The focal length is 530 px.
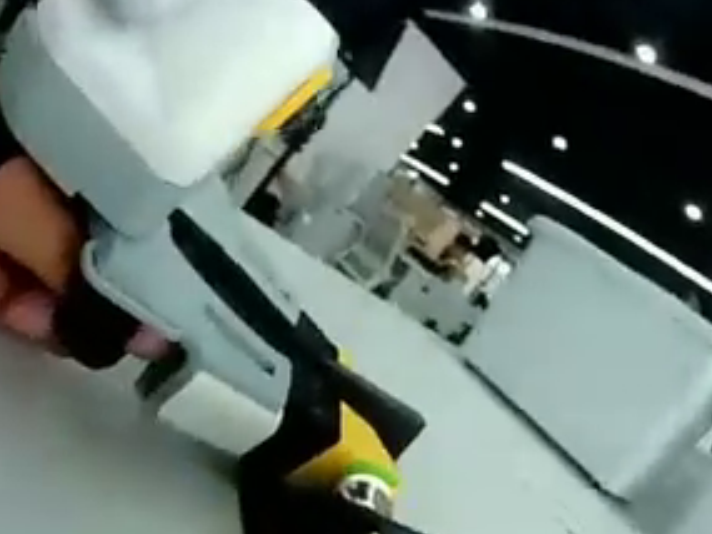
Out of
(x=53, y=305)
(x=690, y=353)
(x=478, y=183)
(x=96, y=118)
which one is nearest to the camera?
(x=96, y=118)

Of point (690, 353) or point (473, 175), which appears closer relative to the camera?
point (690, 353)

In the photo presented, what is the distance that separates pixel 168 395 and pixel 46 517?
0.044m

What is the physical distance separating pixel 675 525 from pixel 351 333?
50.4cm

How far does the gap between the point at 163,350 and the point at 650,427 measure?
2.207 ft

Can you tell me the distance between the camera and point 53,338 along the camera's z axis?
127mm

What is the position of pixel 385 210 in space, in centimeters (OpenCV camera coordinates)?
(20.2, -38.9, 362.4)

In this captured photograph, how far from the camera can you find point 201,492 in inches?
5.64

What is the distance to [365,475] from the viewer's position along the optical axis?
0.148 m

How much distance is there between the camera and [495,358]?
81.7 centimetres

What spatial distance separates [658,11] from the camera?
2590 mm

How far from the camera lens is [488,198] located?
5.363 metres

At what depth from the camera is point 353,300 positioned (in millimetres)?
640

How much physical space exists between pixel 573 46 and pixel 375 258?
2106mm

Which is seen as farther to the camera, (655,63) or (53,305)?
(655,63)

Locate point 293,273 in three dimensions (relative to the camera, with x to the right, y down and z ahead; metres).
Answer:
(-0.064, 0.006, 0.540)

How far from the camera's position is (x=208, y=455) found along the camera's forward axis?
16.4 centimetres

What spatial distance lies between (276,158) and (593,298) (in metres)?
1.546

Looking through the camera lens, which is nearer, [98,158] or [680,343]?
[98,158]

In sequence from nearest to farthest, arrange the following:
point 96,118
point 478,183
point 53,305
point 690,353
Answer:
point 96,118 → point 53,305 → point 690,353 → point 478,183

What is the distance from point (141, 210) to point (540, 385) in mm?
735

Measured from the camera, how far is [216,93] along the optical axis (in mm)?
107

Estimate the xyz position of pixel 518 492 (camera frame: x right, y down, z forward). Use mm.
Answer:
(125, 175, 369)
